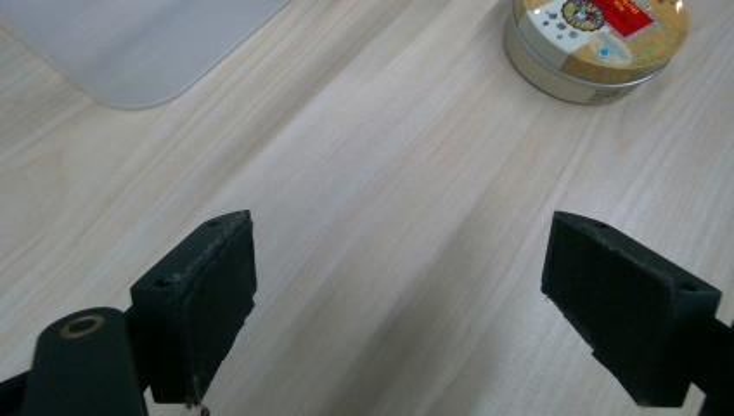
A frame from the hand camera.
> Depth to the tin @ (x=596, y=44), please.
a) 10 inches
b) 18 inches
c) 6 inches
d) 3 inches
c) 6 inches
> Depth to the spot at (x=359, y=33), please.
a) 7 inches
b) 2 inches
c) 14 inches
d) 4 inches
a) 7 inches
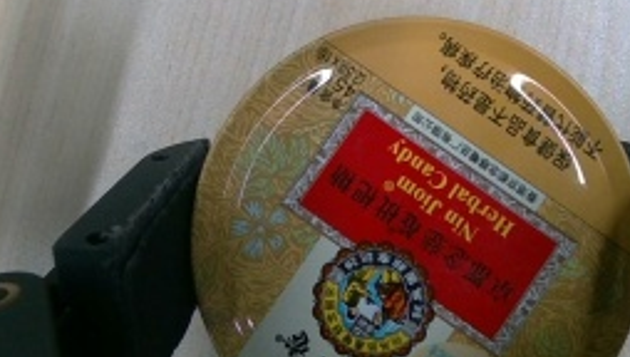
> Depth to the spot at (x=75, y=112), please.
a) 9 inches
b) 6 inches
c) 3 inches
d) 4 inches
d) 4 inches
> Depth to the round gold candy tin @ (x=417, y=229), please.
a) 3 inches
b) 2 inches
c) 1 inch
a) 3 inches
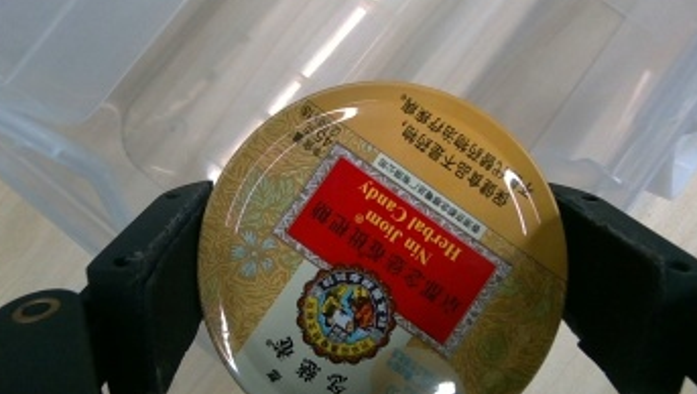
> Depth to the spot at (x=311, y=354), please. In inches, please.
3 inches
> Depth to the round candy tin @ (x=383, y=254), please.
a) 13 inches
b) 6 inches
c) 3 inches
c) 3 inches
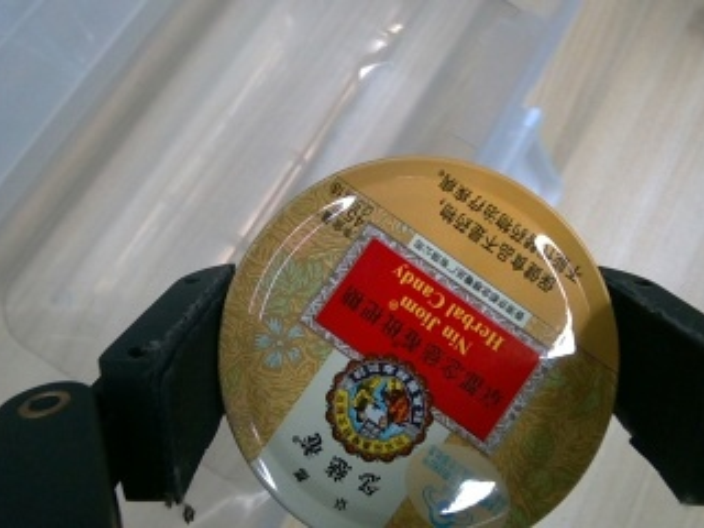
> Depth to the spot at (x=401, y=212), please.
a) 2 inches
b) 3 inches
b) 3 inches
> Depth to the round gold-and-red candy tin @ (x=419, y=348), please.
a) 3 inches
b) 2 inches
a) 3 inches
